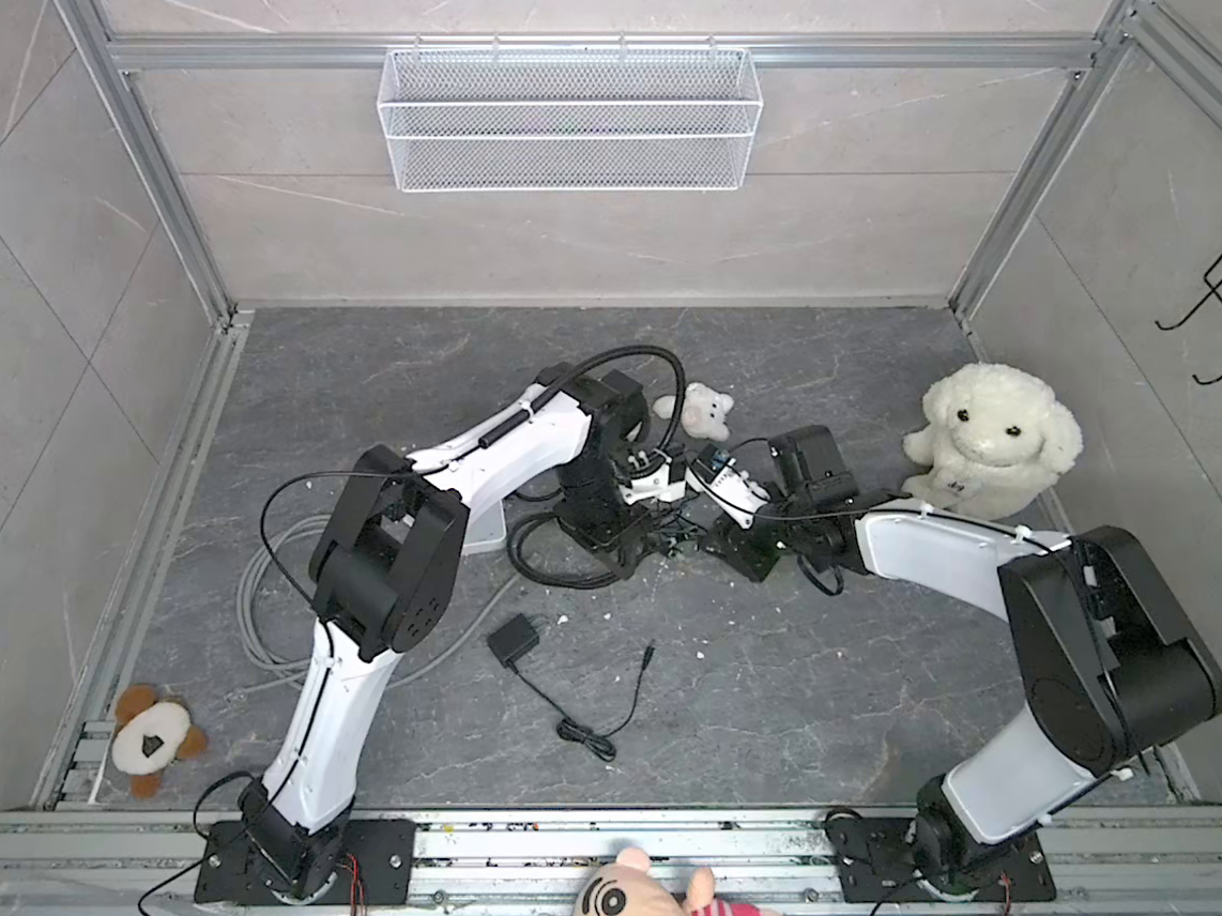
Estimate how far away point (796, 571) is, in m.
0.851
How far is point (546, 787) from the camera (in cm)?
79.6
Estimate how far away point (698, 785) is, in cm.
79.7
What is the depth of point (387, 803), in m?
0.783
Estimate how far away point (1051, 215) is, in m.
1.089
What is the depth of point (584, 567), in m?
0.948
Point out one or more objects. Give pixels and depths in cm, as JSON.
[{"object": "white wire mesh basket", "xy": [567, 128], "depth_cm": 96.3}, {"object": "pink striped cartoon doll", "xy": [628, 911], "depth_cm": 65.9}, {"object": "brown white plush toy", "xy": [153, 733], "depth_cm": 79.9}, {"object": "black power adapter", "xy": [514, 637], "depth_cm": 87.5}]
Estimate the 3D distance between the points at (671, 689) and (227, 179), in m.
0.887
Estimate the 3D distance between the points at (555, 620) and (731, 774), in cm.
24.4
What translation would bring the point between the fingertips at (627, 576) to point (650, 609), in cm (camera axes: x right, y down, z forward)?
3.0, 4.9, 3.7
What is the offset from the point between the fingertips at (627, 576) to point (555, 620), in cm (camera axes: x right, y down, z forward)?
-8.1, 5.8, 2.7
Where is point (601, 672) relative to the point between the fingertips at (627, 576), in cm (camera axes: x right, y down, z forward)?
-3.0, 10.4, -1.1
